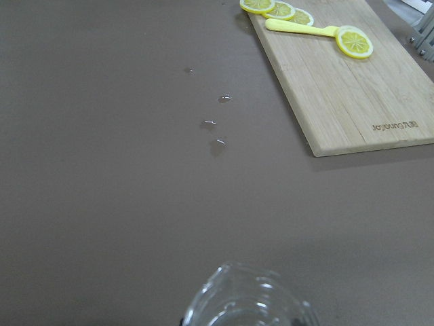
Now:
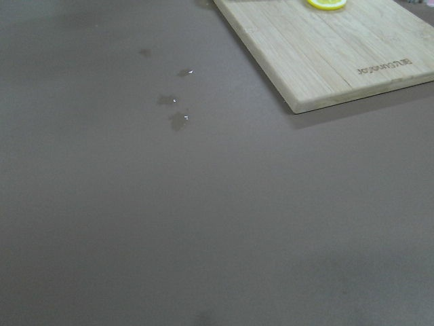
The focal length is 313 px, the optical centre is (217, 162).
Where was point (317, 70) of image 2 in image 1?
[339, 120]
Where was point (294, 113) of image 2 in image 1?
[314, 156]
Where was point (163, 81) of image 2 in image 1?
[204, 105]
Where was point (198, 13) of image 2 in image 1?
[238, 37]
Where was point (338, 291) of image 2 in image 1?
[333, 317]
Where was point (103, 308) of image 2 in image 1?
[153, 306]
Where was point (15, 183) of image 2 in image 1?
[77, 186]
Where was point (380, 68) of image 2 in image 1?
[391, 127]
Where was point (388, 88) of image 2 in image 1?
[394, 146]
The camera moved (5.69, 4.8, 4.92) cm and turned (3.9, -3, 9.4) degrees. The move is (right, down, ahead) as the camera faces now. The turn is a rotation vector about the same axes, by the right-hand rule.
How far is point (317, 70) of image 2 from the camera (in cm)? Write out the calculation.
Same point in image 1: (339, 120)
Lens distortion: small
With the camera's turn undone = (339, 120) rotated by (-3.9, 3, -9.4) degrees = (350, 120)
Shift in y = 120 - 70 = 50 px
Pixels from centre = 120 - 162 = -42 px
Depth = (focal length · move down - pixels from centre · move ahead) / shift = (313 · 4.8 - (-42) · 4.92) / 50 = (1502.4 - (-206.64)) / 50 = 1709.04 / 50 = 34.2 cm
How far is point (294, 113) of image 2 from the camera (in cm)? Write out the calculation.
Same point in image 1: (314, 156)
Lens distortion: small
With the camera's turn undone = (314, 156) rotated by (-3.9, 3, -9.4) degrees = (332, 160)
Shift in y = 160 - 113 = 47 px
Pixels from centre = 160 - 162 = -2 px
Depth = (focal length · move down - pixels from centre · move ahead) / shift = (313 · 4.8 - (-2) · 4.92) / 47 = (1502.4 - (-9.84)) / 47 = 1512.24 / 47 = 32.2 cm
